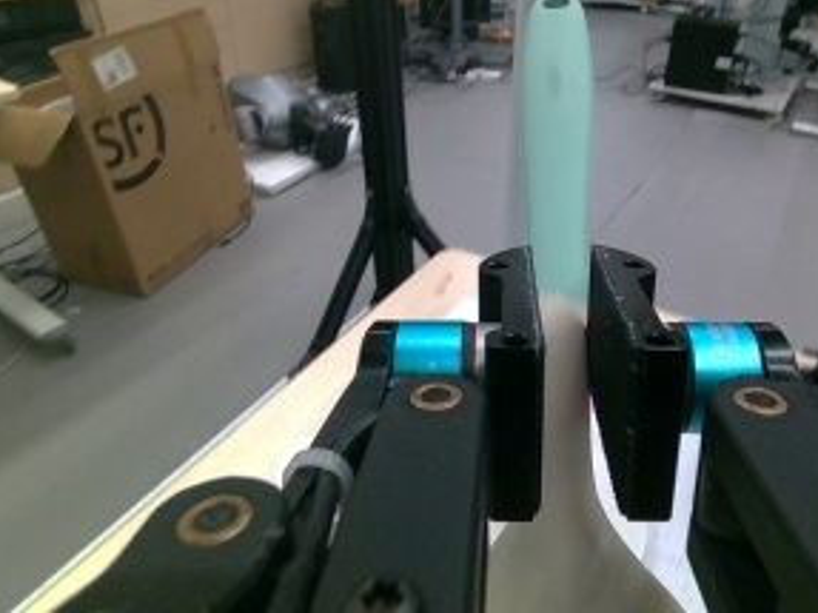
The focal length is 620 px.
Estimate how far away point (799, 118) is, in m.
3.06
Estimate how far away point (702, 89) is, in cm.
315.4
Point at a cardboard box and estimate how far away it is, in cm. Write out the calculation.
Location: (132, 143)
Edges: (40, 227), (220, 77)
Span in the image = √((220 - 40)² + (227 - 77)²) = 234 px
Physical span ≈ 63.2 cm
Distance from the camera = focal length · physical span / span in the image = 620 · 63.2 / 234 = 167.5 cm
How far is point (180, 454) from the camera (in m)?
1.26
